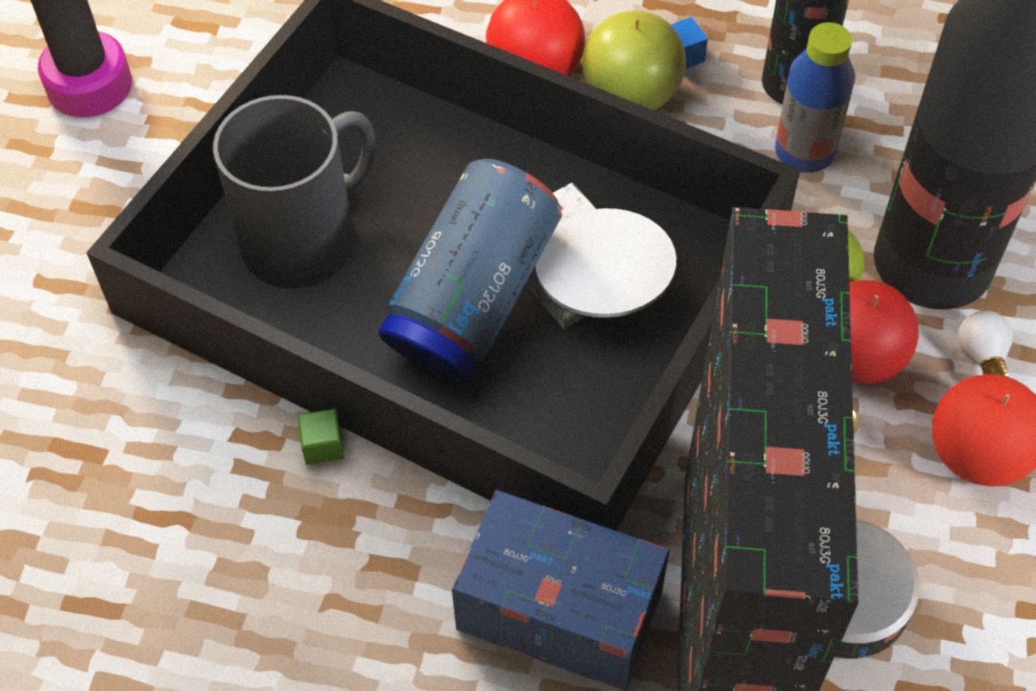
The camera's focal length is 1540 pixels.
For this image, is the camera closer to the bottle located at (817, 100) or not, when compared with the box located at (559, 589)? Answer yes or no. no
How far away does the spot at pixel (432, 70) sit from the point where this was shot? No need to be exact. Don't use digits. one hundred nineteen centimetres
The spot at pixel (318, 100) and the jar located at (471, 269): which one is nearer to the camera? the jar located at (471, 269)
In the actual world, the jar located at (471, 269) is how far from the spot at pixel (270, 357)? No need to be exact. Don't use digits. fifteen centimetres
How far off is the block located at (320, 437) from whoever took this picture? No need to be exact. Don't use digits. one hundred three centimetres
